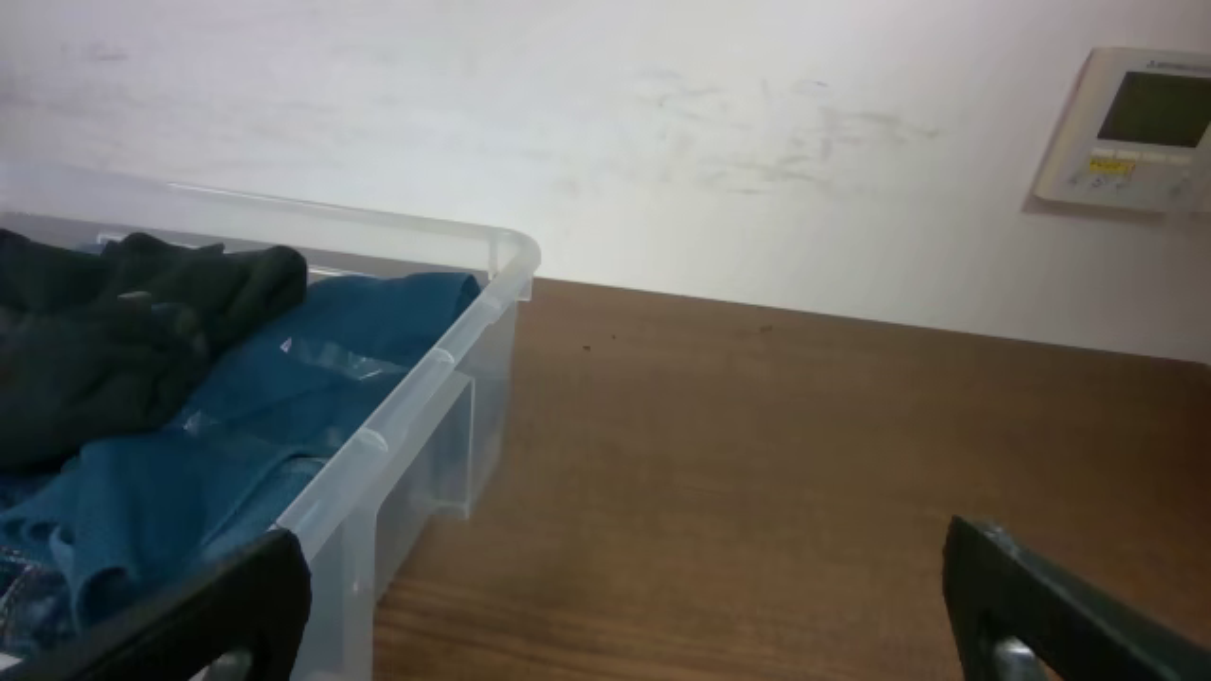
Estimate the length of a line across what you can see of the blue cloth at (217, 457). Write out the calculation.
Actual span: about 20.1 cm
Opposite edges: (60, 570), (470, 278)
Span in pixels = sqrt((470 - 60)^2 + (570 - 278)^2) = 503 px
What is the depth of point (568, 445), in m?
0.41
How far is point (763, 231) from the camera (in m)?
0.60
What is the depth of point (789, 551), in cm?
34.1
